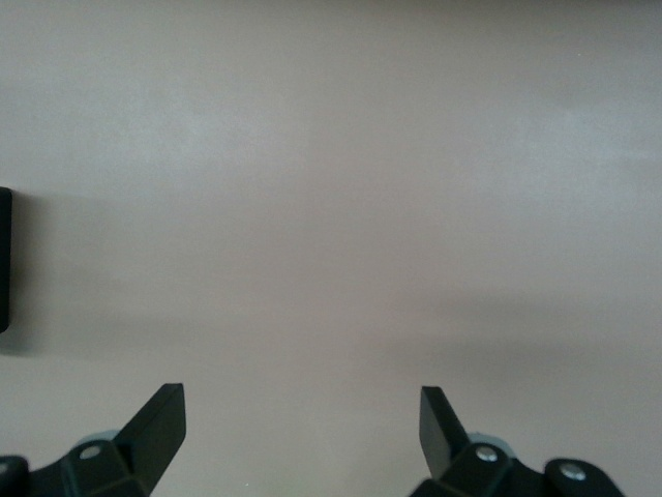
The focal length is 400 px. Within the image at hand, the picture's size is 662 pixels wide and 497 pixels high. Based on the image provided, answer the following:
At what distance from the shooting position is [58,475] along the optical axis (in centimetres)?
10.4

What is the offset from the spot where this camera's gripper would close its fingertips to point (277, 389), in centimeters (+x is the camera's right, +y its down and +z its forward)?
(-7.5, 15.6, 45.3)

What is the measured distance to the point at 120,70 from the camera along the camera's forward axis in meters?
0.56

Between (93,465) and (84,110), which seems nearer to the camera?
(93,465)

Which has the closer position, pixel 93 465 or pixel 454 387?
pixel 93 465

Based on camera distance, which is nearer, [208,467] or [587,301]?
[587,301]

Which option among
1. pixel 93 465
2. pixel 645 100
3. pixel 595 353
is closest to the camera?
pixel 93 465

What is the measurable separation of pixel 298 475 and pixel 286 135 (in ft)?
1.73

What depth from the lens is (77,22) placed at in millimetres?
554

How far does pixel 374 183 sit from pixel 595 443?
528 mm

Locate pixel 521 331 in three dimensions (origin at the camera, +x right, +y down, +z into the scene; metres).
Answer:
(0.282, 0.122, 0.597)

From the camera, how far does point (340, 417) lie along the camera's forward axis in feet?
2.03

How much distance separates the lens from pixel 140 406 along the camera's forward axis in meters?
0.63

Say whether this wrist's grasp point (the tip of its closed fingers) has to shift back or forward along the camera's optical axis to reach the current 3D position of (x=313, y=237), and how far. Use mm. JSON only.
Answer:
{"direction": "forward", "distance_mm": 422}

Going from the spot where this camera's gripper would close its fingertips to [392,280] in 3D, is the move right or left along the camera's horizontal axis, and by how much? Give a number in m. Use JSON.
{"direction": "right", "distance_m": 0.098}

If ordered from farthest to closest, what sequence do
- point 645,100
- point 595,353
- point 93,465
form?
1. point 595,353
2. point 645,100
3. point 93,465

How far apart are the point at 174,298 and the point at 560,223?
0.58 meters

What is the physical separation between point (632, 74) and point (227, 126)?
569mm

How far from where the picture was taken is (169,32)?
0.55 meters

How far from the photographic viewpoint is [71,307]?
60.7cm

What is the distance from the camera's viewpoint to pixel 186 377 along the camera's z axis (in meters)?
0.62

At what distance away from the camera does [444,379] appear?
0.61m

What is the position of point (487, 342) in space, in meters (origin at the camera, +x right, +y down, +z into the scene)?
(0.232, 0.138, 0.599)

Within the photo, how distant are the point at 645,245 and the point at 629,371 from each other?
0.627ft

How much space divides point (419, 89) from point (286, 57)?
19.1 cm

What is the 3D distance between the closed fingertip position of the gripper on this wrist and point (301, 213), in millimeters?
434

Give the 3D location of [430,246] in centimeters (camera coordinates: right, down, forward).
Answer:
(14.1, -0.5, 58.4)
